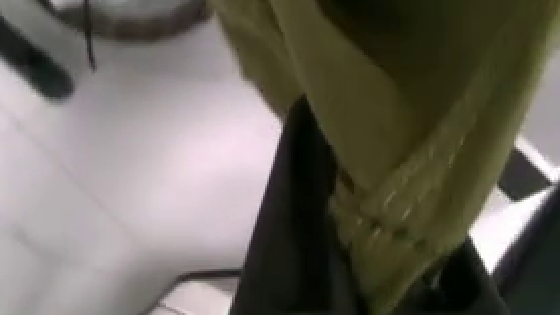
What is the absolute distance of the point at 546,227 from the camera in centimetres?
41.3

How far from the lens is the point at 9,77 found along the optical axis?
82.2 centimetres

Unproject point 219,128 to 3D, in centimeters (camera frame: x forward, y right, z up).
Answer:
(87.0, -7.8, 4.0)

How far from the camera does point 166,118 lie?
2.810 ft

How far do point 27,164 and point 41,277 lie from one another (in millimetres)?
138

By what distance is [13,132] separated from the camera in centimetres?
80.1

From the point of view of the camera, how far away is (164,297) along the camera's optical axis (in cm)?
53.2

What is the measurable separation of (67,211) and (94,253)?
61mm

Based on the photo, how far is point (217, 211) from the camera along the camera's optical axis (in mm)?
831

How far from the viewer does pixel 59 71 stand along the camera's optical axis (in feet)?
2.687

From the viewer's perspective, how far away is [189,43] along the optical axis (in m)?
0.902

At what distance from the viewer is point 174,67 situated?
2.904ft

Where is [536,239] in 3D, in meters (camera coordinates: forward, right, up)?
(0.409, 0.161, -0.051)

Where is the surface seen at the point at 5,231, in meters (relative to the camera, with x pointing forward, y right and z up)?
(0.761, -0.317, -0.085)
